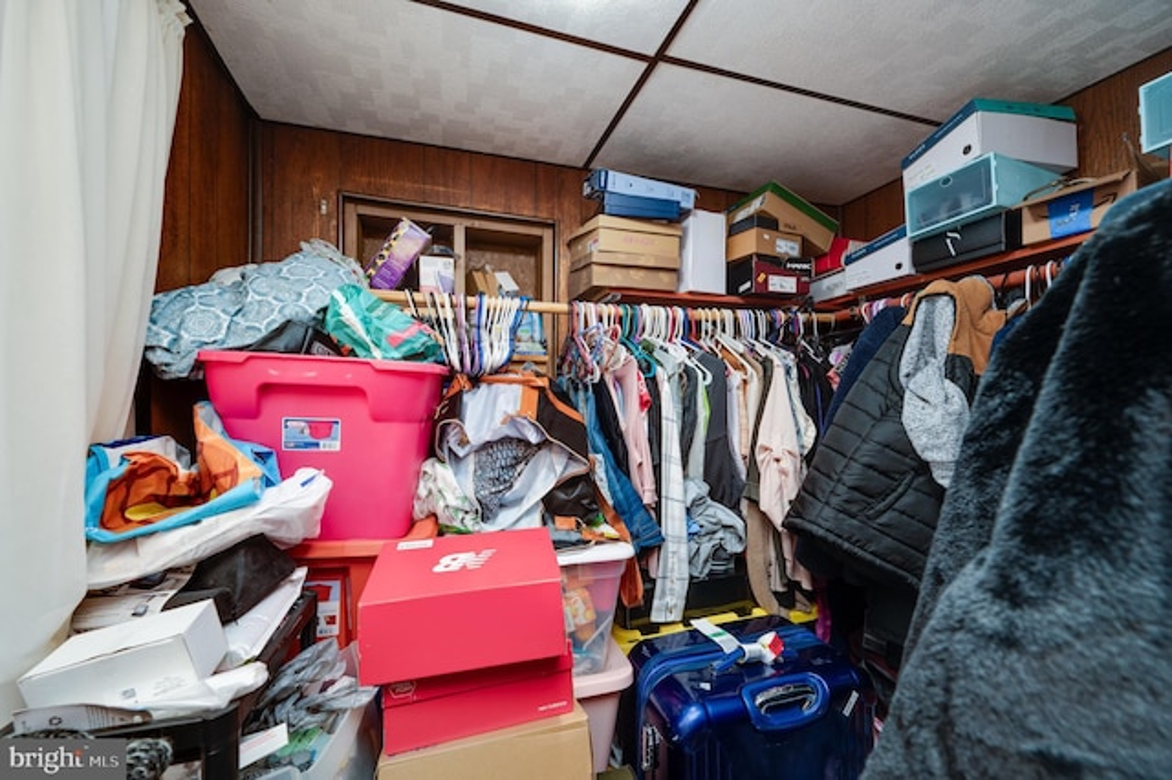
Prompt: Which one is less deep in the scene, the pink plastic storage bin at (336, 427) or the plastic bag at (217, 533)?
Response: That would be the plastic bag.

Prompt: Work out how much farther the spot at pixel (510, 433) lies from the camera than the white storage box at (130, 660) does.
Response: Approximately 70.6 cm.

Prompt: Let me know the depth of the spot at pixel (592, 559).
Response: It's about 130.2 cm away.

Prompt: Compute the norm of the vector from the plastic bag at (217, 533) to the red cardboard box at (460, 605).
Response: Looks like 43.9 cm.

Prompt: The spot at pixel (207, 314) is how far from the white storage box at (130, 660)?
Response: Around 73.2 cm, point to point.

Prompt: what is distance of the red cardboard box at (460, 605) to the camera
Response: It's 97.2 cm away.

